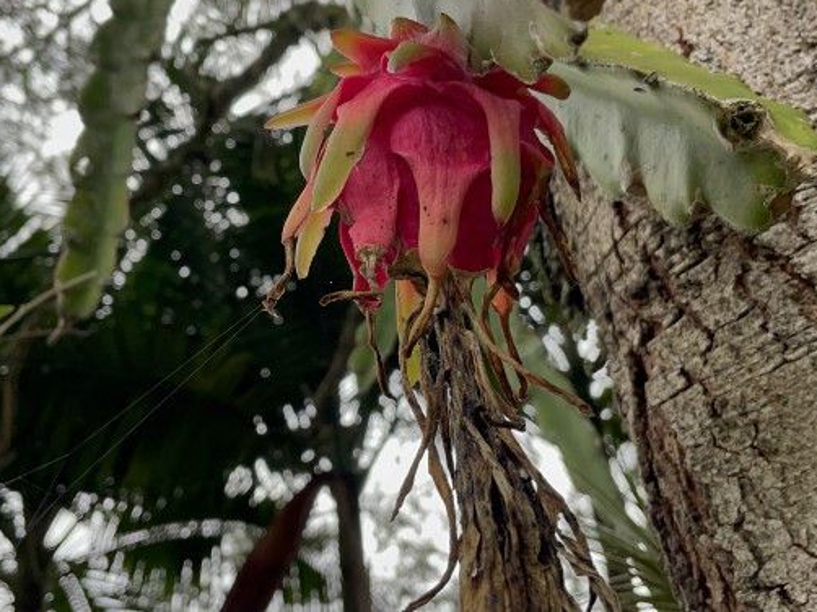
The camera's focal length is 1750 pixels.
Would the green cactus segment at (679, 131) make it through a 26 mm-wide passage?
no
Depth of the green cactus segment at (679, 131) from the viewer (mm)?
733
